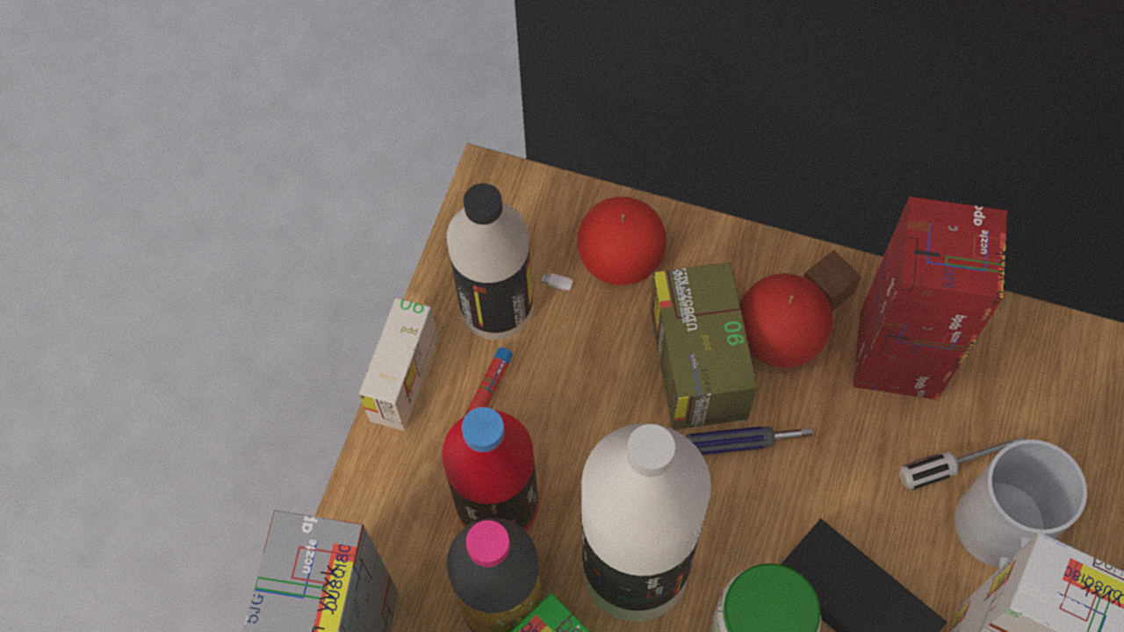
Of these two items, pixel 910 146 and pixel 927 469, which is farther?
pixel 910 146

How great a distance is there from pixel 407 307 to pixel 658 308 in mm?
214

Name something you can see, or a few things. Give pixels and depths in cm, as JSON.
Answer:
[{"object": "box", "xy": [702, 346], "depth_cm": 116.9}, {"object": "cube", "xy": [834, 278], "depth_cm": 123.9}]

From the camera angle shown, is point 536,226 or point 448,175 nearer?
point 536,226

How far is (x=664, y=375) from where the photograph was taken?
4.016ft

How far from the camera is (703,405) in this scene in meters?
1.175

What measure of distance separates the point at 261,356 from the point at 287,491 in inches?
7.91

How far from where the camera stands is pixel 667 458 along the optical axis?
884 mm

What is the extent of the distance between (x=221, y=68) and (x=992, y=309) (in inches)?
56.43

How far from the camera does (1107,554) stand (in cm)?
117.0

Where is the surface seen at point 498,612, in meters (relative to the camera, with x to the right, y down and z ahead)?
(-0.047, 0.219, 1.042)

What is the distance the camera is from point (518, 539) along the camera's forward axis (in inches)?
40.46

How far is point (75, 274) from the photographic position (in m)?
2.012

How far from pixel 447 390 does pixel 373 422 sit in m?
0.070

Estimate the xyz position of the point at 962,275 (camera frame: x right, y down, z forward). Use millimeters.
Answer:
(297, -30, 1043)

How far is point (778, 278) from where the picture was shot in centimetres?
120.3

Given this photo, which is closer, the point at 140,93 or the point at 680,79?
the point at 680,79

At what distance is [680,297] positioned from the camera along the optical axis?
1188 millimetres
